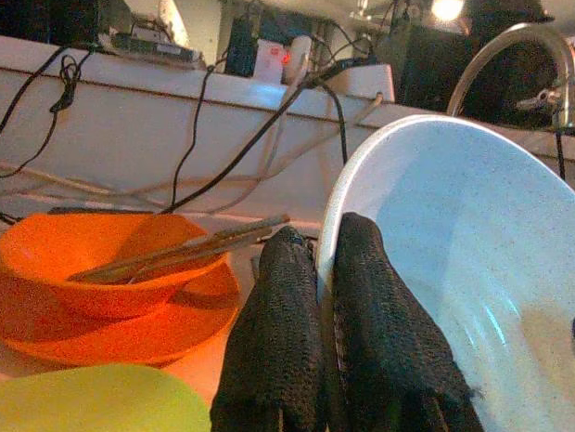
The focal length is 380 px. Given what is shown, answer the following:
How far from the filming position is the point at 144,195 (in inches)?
21.14

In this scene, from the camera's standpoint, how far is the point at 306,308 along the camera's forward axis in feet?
0.213

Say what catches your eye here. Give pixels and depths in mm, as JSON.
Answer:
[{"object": "orange bowl", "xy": [101, 261], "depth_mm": 402}]

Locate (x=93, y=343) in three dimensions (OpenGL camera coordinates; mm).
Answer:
(-156, -102, -299)

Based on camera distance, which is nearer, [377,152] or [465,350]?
[377,152]

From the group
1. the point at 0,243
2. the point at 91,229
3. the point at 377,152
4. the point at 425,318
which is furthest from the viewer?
the point at 91,229

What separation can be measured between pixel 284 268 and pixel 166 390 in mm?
213

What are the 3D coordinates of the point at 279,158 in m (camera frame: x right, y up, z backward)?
(-0.012, 0.086, -0.572)

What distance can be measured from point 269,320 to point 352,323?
1.6cm

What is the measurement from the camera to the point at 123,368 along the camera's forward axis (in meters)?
0.254

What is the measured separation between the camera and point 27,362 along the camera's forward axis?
275 millimetres

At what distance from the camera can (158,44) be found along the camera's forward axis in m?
0.453

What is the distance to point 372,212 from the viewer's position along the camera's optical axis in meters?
0.146

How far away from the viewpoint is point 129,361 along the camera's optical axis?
0.280 metres

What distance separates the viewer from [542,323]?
6.32 inches

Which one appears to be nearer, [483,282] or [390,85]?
[483,282]

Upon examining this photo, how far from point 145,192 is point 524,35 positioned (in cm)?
52.3

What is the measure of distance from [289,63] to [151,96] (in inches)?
7.96
